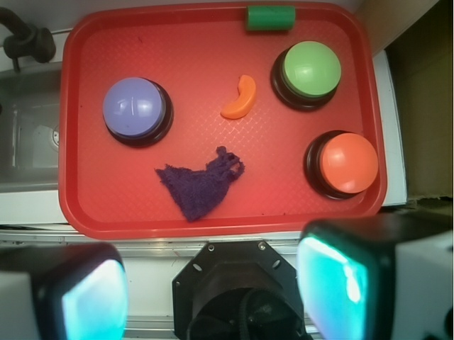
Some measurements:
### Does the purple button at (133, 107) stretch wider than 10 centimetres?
No

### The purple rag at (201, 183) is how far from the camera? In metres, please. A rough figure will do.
0.28 metres

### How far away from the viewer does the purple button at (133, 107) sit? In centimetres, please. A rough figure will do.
27 centimetres

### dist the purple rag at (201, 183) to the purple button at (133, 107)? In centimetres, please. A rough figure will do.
12 centimetres

